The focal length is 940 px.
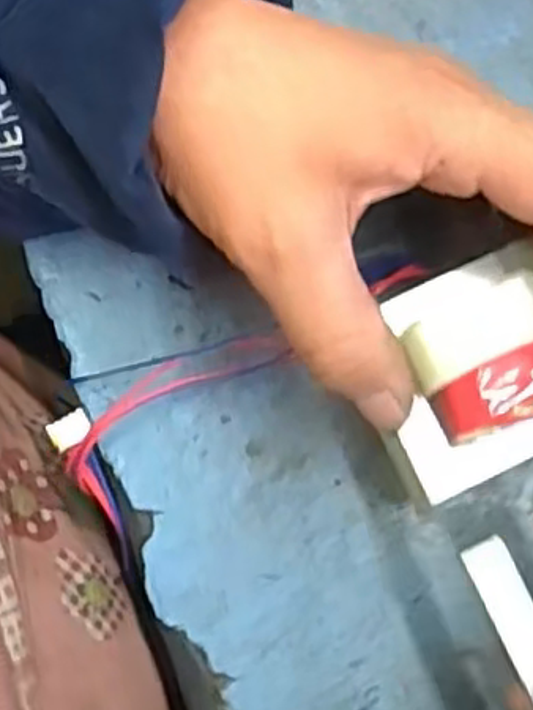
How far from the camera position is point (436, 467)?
10.82 inches

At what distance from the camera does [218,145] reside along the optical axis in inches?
9.37

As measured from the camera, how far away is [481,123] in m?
0.234

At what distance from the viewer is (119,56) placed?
0.233m

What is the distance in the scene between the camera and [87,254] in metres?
0.334

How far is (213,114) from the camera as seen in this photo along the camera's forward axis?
23.7 centimetres

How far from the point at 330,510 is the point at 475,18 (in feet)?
0.619

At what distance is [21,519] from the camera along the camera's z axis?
32.5 cm

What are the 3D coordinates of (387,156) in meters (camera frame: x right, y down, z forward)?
(0.031, -0.051, 0.238)

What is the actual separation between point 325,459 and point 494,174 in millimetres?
119

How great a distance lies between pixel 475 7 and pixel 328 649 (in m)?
0.233

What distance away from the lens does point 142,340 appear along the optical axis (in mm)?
326

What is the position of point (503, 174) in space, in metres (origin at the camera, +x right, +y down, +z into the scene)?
(0.061, -0.047, 0.237)

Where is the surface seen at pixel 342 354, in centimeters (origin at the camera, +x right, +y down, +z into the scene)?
(2.0, -0.1, 25.0)

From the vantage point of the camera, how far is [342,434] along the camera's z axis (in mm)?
320
